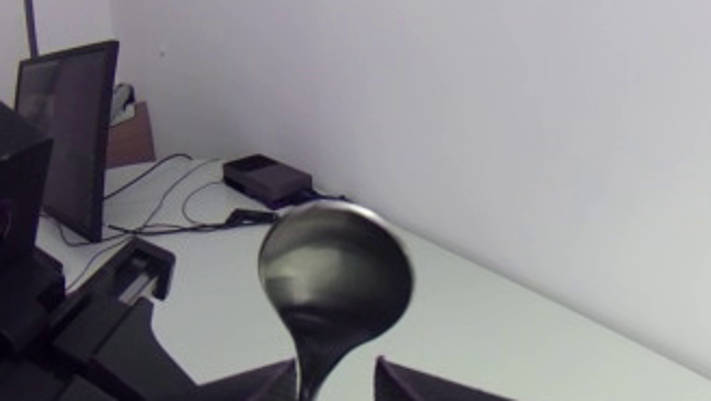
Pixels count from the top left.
Determine whether pixel (76, 81) or pixel (564, 285) is closer to the camera. -> Pixel (564, 285)
Range to pixel (449, 118)? -> About 85 centimetres
Depth estimate for pixel (666, 384), please. -> About 55 centimetres
Quick one: depth of pixel (564, 70)? -> About 65 centimetres
